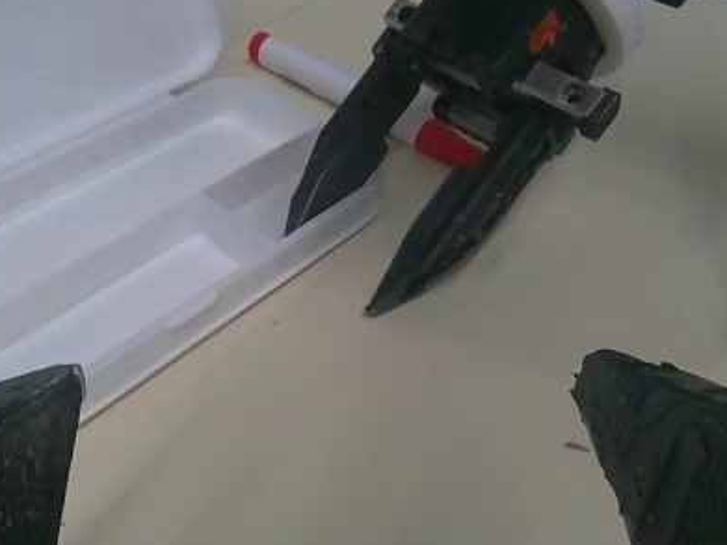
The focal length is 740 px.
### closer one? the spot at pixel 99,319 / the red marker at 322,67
The spot at pixel 99,319

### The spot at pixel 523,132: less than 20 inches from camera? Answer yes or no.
Yes

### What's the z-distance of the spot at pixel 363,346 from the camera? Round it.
9 inches

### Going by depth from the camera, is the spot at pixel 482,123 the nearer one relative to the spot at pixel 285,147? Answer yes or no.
Yes

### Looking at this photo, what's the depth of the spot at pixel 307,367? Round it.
9 inches

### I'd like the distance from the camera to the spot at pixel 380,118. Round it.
10 inches

